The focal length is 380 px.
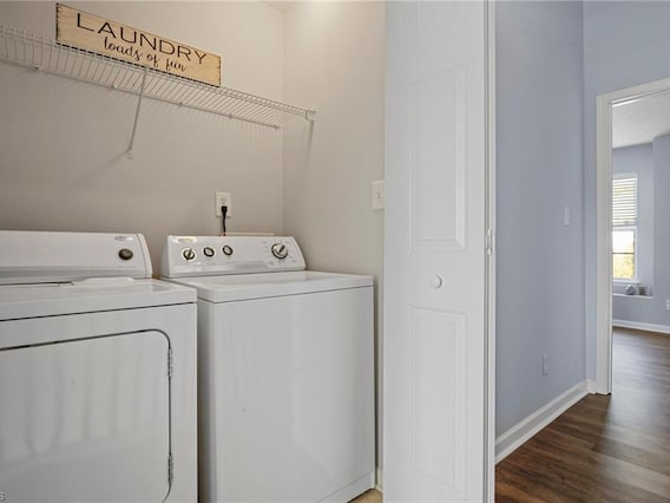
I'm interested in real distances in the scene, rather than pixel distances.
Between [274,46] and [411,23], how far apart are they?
0.99m

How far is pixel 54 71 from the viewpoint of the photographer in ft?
4.84

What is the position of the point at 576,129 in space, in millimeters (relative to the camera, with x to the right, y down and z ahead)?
(1621, -821, 2599)

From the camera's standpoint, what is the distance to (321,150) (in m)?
1.89

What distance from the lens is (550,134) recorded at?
2.30 m

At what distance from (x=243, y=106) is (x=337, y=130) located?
516mm

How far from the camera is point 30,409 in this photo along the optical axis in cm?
86

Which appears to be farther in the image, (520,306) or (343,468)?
(520,306)

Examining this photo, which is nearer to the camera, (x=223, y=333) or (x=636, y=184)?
(x=223, y=333)

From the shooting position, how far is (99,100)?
158 cm

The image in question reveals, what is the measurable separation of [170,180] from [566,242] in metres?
2.34

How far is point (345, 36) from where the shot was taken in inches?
69.8

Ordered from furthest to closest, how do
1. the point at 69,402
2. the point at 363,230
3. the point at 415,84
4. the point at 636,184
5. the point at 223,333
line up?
1. the point at 636,184
2. the point at 363,230
3. the point at 415,84
4. the point at 223,333
5. the point at 69,402

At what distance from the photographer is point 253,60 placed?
202 cm

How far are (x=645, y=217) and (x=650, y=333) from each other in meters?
1.41

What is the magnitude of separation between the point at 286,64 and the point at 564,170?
1.83 meters

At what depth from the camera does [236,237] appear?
1.75 metres

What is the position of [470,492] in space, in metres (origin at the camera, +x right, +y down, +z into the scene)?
(0.42, 0.74, 1.19)

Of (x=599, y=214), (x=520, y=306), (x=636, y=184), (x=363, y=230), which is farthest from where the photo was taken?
(x=636, y=184)

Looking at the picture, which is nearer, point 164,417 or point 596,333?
point 164,417

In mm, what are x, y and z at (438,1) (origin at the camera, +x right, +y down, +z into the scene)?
(346, -837, 1292)

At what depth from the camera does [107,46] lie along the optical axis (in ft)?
5.12

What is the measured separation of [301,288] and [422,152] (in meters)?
0.63
